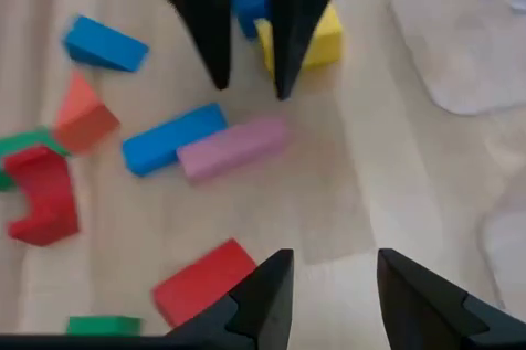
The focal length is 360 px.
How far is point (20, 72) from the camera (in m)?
0.306
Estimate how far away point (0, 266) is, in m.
0.241
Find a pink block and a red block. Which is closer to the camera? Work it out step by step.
Pink block: at (256, 138), depth ≈ 25.0 cm
Red block: at (187, 293), depth ≈ 21.1 cm
Comparison: 21.1 < 25.0
Answer: red block
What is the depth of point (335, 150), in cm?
25.7
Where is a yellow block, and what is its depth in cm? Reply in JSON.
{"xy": [325, 45], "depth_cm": 27.1}
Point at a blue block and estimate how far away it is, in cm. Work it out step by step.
Location: (150, 148)
Endpoints: (126, 162), (224, 118)
Size in pixels = √((224 - 126)² + (162 - 118)²) = 107 px
Actual size ≈ 7.4 cm
Depth = focal length · actual size / size in pixels = 360 · 7.4 / 107 = 24.9 cm
